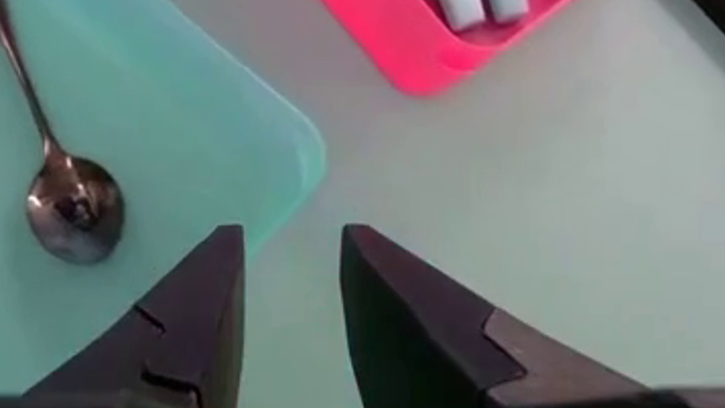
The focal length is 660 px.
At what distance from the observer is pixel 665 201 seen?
35.4cm

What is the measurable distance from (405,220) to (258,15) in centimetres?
12.3

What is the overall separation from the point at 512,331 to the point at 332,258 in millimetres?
223

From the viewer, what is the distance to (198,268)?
0.280 feet

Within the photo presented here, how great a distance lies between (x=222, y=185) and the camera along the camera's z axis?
0.954ft

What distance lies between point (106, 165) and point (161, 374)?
0.240 metres

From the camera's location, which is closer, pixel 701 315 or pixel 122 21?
pixel 122 21

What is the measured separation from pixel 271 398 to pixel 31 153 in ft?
0.481

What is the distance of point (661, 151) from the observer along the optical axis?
1.187 ft

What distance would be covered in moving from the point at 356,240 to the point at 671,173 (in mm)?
299

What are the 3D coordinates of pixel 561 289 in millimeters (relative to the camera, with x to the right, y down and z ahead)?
(88, 38, 324)

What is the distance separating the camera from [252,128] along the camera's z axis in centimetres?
30.2

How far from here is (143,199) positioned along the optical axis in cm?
27.9

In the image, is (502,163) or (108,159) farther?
(502,163)

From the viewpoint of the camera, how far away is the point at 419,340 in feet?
0.253

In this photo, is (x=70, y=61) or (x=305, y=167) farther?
(x=70, y=61)

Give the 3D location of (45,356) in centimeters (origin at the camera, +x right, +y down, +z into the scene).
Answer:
(-12.6, 6.1, 25.0)

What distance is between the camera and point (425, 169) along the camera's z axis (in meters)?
0.322

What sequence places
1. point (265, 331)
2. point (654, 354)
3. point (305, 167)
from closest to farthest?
point (305, 167) → point (265, 331) → point (654, 354)

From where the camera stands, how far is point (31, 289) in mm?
255

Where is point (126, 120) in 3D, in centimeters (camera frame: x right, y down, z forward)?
(-10.7, -3.8, 28.6)

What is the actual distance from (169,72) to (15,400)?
284mm

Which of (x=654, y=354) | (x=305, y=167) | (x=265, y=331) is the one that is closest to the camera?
(x=305, y=167)
